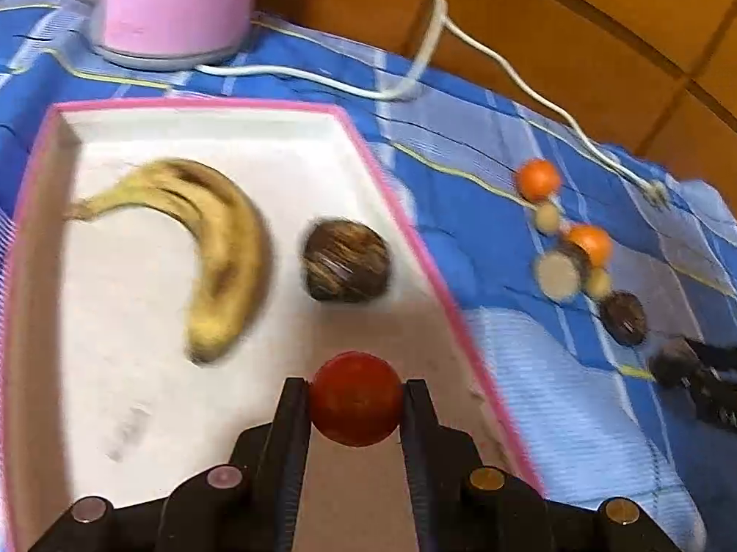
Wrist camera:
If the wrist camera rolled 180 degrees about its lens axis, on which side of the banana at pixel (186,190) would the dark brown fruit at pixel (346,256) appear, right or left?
left
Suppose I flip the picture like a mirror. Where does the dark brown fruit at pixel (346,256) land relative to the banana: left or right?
left
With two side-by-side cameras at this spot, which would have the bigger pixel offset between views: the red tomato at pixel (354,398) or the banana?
the red tomato
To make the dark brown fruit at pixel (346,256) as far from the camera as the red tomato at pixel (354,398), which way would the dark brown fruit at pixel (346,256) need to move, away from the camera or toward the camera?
toward the camera
